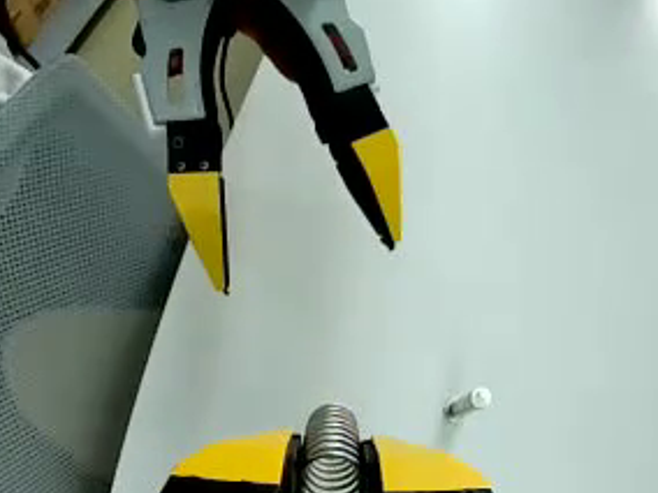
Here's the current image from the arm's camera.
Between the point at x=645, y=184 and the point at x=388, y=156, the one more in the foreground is the point at x=388, y=156.
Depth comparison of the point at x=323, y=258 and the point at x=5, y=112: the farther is the point at x=323, y=258.
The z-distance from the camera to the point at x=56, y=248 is 0.294 meters.
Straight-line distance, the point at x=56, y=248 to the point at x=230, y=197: 0.137 meters.
